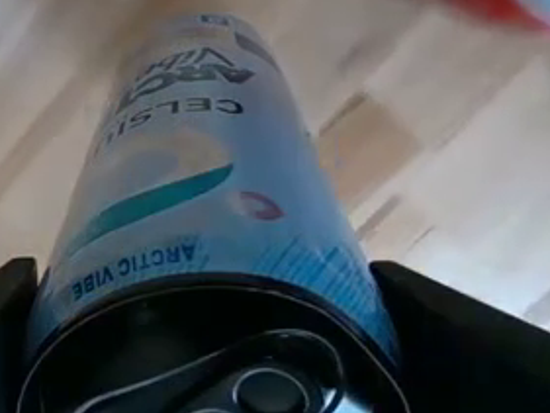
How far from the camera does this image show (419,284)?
0.101 meters

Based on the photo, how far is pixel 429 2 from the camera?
0.797 feet

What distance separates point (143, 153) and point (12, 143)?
14.9cm

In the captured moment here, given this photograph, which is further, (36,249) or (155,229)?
(36,249)

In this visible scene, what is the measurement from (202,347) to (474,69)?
20.8cm

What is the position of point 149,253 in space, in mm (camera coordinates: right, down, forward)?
(-17, 6, 83)

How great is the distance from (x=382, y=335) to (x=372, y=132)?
18.0 cm

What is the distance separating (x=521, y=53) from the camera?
0.849 feet

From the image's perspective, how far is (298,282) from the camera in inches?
3.23

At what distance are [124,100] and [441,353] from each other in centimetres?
8.8

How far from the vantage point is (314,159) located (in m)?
0.126

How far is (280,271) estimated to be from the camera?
82mm

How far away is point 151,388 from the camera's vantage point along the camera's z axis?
0.083 meters

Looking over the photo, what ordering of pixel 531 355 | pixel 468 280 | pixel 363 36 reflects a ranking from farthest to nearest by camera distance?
pixel 468 280, pixel 363 36, pixel 531 355

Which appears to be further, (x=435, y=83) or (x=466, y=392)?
(x=435, y=83)

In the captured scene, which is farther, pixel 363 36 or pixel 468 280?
pixel 468 280

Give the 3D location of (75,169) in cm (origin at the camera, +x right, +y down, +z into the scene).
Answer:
(-7.9, -1.5, 24.2)

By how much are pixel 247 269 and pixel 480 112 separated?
208 millimetres

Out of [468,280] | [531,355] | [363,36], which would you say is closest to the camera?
[531,355]

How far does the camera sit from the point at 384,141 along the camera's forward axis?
0.865 ft

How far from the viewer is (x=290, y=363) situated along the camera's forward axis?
85mm

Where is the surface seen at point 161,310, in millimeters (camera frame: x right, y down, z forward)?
(-14, 13, 80)
